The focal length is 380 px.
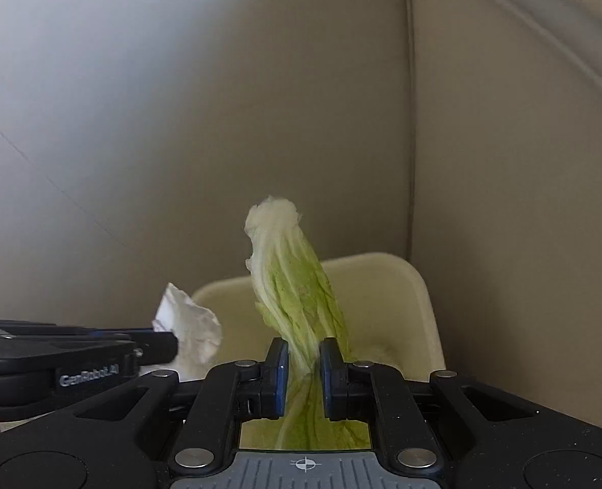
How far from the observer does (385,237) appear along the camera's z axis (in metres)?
0.473

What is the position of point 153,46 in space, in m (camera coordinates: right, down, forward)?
(-0.102, -0.138, 0.227)

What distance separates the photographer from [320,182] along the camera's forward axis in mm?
385

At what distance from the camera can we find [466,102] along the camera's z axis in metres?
0.218

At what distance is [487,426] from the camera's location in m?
0.061

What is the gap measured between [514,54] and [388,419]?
0.172 meters

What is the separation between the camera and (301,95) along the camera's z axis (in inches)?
11.64

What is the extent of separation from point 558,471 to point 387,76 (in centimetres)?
30.7

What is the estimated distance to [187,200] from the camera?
0.361 metres

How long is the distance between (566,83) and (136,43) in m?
0.253

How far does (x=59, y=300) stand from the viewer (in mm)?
437

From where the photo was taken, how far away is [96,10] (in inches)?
7.48

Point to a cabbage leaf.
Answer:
[296,292]

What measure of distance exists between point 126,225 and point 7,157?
0.479 feet

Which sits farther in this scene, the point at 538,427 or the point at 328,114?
the point at 328,114

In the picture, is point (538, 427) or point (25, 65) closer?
point (538, 427)

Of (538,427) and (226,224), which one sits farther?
(226,224)

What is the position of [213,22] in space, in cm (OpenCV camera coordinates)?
(-5.9, -15.1, 22.6)
